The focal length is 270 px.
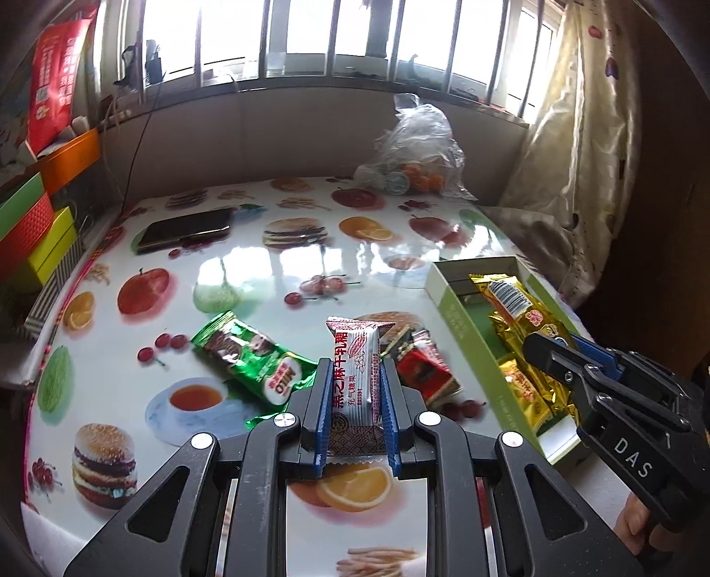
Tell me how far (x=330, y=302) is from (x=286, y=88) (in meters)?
0.463

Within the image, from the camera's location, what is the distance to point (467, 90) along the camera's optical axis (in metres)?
0.509

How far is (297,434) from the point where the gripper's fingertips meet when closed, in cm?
5.8

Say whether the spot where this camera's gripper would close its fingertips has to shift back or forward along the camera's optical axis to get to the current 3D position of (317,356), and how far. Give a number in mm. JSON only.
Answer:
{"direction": "forward", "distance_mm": 112}

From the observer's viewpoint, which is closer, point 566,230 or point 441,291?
point 441,291

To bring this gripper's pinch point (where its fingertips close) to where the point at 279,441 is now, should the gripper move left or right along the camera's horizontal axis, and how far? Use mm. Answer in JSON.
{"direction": "left", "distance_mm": 21}

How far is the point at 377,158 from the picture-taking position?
47.3 centimetres

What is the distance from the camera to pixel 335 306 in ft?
0.940

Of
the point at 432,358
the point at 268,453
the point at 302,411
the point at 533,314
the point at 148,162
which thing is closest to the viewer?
the point at 268,453

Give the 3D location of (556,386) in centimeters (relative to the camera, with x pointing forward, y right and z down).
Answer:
(20.0, 19.6, 8.5)

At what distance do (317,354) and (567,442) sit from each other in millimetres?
270

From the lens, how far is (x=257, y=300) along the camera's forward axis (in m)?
0.282

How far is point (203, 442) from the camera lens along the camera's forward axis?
64mm

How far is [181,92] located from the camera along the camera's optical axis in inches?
14.07

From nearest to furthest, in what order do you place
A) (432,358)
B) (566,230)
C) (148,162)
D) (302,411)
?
(302,411) < (432,358) < (148,162) < (566,230)

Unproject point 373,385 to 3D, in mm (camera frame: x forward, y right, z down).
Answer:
(108, 8, 36)

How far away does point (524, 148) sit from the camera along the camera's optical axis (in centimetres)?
59.0

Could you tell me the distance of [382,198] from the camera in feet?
1.595

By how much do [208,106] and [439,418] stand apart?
2.045ft

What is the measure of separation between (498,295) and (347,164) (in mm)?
511

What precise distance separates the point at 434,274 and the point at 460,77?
1.952ft

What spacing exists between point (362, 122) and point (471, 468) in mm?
619

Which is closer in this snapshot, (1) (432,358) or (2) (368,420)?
(2) (368,420)

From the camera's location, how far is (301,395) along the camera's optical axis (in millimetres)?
94

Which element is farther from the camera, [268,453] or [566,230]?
[566,230]

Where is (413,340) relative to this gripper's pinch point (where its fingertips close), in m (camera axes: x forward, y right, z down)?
(0.118, 0.056, 0.004)

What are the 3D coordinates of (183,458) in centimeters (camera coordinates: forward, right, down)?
(5.6, -4.7, 4.5)
